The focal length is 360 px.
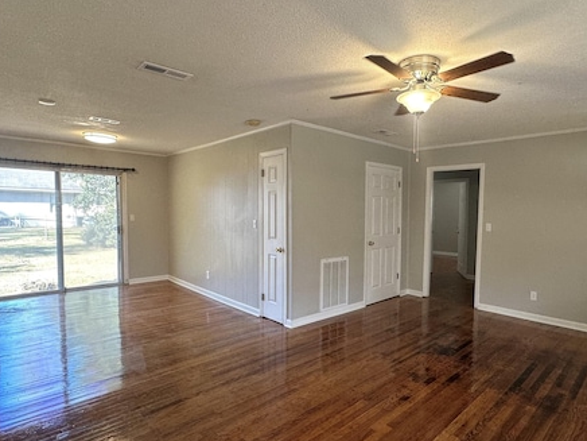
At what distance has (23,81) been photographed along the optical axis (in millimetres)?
3148

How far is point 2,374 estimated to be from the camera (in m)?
3.21

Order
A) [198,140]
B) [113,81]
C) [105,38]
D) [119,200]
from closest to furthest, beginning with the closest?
[105,38], [113,81], [198,140], [119,200]

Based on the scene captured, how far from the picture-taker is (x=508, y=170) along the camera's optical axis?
4.71 meters

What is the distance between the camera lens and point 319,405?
8.54 ft

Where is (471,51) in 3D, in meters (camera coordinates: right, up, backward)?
(1.15, 1.08, -2.22)

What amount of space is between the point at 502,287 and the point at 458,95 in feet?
11.2

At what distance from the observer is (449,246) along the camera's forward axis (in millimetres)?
10461

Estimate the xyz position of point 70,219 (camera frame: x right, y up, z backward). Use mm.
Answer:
(-3760, 16, -6364)

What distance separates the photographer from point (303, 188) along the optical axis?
4384 millimetres

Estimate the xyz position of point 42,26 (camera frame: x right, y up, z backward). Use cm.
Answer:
(-142, 111, -217)

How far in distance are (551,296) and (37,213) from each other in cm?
775

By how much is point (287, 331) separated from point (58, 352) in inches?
91.4

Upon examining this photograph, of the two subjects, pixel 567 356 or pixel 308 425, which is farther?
pixel 567 356

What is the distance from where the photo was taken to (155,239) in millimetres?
7243

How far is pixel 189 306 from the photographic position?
17.7 ft

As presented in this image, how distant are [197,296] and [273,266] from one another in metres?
2.13

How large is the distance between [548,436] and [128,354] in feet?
11.8

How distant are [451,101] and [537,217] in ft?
7.76

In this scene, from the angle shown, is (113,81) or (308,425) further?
(113,81)

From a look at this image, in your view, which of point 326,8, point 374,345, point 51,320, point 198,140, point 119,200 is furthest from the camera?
point 119,200

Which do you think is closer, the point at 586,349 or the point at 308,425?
the point at 308,425

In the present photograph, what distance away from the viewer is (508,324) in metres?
4.34
